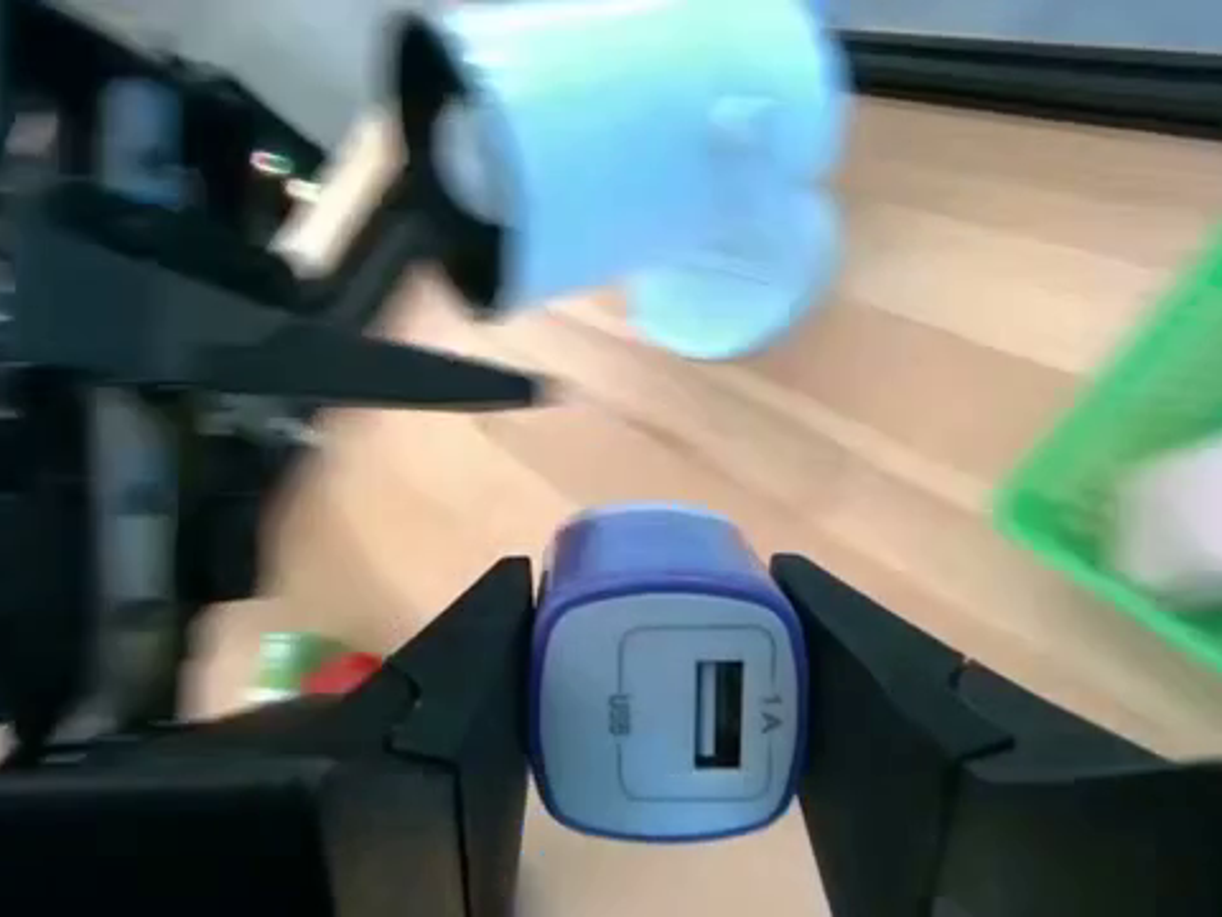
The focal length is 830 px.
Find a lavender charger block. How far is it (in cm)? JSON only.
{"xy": [665, 668], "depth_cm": 8.2}
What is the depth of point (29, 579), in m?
0.135
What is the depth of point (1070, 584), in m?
0.267
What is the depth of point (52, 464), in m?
0.138
